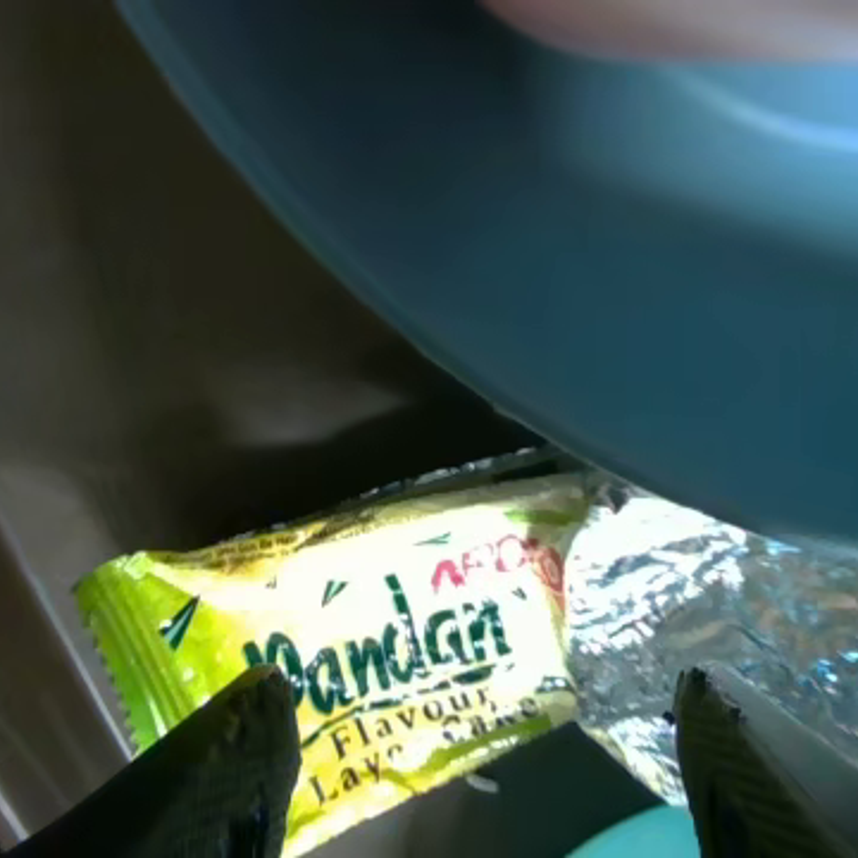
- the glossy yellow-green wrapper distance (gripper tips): 19 millimetres.
